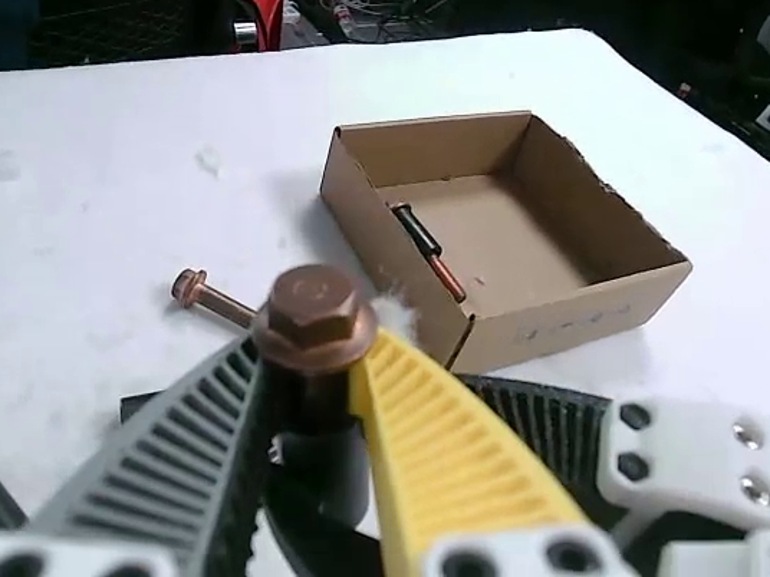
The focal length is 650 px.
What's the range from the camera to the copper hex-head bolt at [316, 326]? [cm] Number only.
11.1
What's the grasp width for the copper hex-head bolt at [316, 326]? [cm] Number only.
2.0
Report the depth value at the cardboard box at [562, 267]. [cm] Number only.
39.0
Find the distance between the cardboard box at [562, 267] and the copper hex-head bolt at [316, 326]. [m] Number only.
0.310
